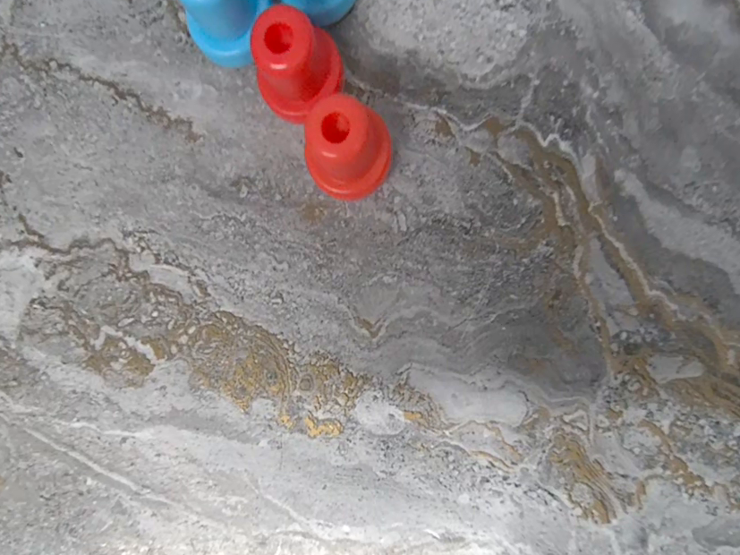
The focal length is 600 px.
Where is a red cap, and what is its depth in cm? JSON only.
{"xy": [350, 149], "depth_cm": 15.7}
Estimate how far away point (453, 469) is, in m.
0.20
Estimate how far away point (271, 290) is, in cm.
20.0
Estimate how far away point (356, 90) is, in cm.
19.1
